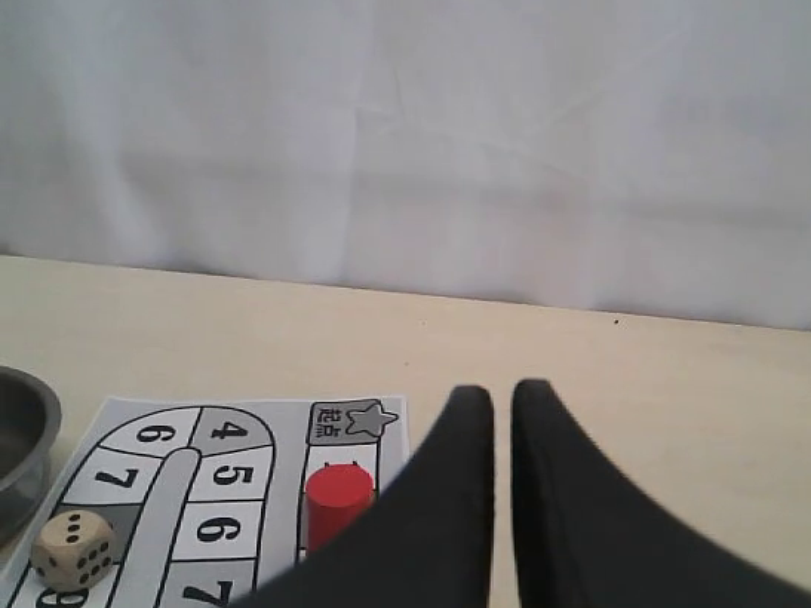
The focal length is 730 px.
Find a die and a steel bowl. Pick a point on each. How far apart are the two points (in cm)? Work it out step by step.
Die: pixel (74, 547), depth: about 36.0 cm
Steel bowl: pixel (31, 414), depth: about 44.9 cm
Gap across the image: about 8.8 cm
Depth gap = 44.9 - 36.0 = 8.9 cm
Straight-line distance = sqrt(gap across the image^2 + depth gap^2) = sqrt(8.8^2 + 8.9^2) = 12.5 cm
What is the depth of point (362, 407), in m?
0.541
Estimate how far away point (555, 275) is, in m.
0.724
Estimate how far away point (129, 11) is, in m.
0.644
